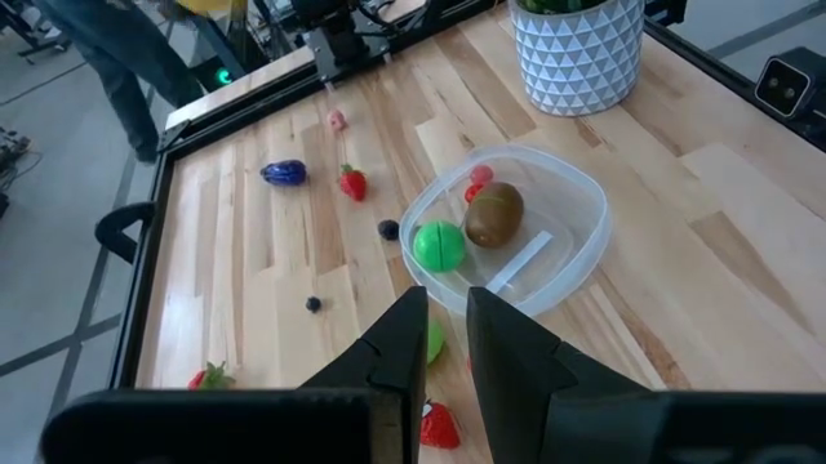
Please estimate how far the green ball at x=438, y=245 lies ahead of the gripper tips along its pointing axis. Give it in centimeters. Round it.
25 centimeters more.
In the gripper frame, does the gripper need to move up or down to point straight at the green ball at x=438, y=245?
Move the gripper down.
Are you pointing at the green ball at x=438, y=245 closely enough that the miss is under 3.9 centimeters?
no
